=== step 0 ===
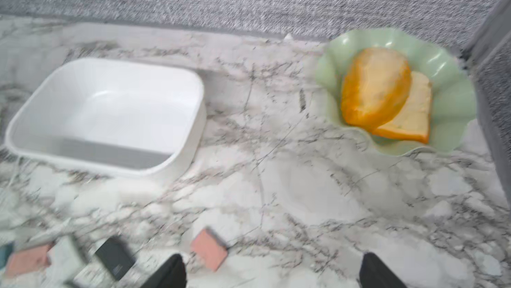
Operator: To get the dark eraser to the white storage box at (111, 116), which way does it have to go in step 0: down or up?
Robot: up
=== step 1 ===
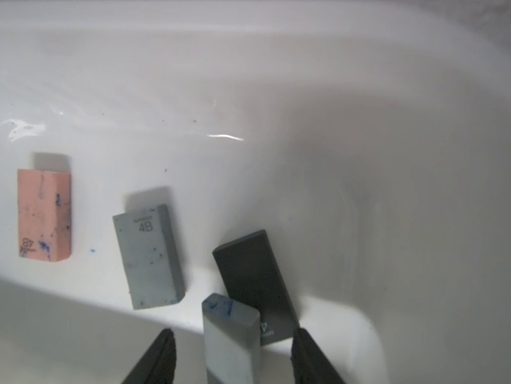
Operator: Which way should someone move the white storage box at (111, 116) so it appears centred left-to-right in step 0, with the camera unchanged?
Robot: right
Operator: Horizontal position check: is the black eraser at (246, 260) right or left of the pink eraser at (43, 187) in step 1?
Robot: right
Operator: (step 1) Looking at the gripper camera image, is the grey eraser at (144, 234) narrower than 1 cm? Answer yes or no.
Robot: no
